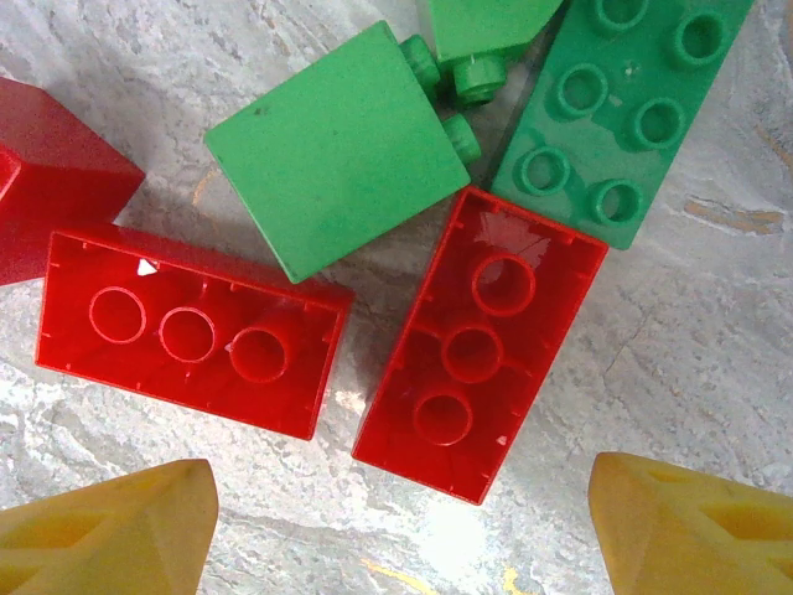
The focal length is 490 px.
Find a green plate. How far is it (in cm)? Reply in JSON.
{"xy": [626, 112], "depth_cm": 9.4}
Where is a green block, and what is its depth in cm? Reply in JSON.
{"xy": [333, 149], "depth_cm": 8.7}
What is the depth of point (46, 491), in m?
0.139
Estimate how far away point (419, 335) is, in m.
0.110
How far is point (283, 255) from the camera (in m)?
0.090
